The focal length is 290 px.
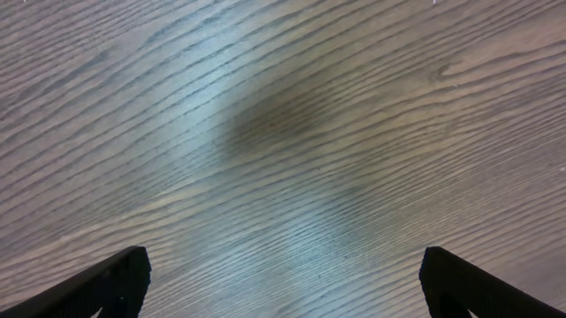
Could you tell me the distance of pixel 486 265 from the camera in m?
0.308

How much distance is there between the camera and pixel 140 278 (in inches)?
3.55

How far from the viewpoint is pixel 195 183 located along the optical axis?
249mm

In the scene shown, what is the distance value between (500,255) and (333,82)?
0.867ft

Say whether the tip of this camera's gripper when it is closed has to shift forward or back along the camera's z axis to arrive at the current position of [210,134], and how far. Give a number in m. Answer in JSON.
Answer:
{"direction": "forward", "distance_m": 0.144}

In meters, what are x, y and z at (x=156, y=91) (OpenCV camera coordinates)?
(-0.098, -0.052, 0.225)

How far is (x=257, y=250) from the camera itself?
0.900ft

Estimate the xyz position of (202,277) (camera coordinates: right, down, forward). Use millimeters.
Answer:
(-76, 117, 277)

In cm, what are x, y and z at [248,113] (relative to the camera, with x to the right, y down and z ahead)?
(-2.6, -3.7, 23.7)

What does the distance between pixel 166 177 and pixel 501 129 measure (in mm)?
305

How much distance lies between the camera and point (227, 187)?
0.254 m

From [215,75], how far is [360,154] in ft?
0.461

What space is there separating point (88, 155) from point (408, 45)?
0.277 m

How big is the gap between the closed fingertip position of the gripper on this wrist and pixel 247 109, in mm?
162

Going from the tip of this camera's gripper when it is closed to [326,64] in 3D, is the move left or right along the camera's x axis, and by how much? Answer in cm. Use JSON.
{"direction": "right", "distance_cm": 3.8}

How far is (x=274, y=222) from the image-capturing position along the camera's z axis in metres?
0.267

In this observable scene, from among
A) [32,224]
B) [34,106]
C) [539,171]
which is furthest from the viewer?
[539,171]

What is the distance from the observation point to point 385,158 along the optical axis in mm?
259

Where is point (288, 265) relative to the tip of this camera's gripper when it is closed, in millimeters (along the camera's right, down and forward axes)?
(8, 71, 188)

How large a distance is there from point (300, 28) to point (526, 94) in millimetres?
212

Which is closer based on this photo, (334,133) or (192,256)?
(334,133)

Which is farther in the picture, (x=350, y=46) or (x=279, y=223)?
(x=279, y=223)

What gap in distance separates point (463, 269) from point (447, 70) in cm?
21.8

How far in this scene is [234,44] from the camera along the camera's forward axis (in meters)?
0.221

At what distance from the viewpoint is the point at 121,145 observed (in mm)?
234

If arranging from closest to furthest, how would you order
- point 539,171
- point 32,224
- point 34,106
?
point 34,106 → point 32,224 → point 539,171

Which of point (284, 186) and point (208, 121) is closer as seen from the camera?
point (208, 121)
